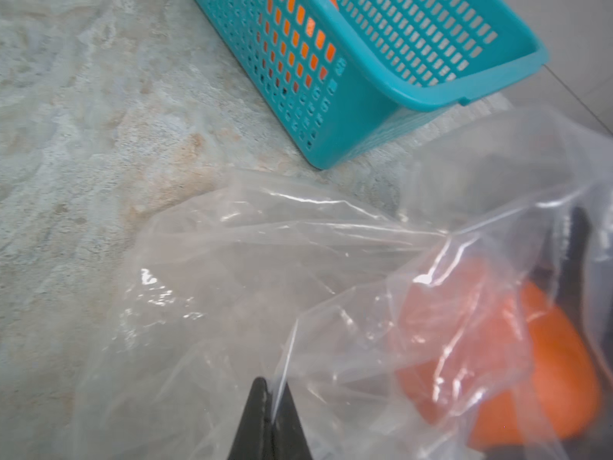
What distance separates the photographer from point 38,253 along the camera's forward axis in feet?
0.408

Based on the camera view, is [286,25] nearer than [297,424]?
No

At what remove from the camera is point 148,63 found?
0.688ft

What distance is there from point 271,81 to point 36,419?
0.825 feet

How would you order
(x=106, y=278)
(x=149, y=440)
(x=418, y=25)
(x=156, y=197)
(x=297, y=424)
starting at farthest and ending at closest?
(x=418, y=25)
(x=156, y=197)
(x=106, y=278)
(x=149, y=440)
(x=297, y=424)

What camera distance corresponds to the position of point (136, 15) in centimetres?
22.6

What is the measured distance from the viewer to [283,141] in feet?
0.776

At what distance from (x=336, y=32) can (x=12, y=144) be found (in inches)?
8.04

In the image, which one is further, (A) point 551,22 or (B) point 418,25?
(A) point 551,22

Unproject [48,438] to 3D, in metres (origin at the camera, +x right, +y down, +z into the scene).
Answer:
(-0.118, 0.090, 0.098)

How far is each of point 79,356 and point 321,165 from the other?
0.669 feet

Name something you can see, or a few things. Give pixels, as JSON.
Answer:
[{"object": "zip-top bag", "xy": [273, 259]}]

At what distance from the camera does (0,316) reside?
4.22 inches

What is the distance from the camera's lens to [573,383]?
3.81 inches

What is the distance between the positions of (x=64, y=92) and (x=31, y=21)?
7.2 cm

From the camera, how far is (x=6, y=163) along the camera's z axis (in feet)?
0.443

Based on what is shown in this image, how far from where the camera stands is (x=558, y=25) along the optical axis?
1.564 feet

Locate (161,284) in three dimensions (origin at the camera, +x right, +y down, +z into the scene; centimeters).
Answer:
(-8.9, 3.1, 14.5)
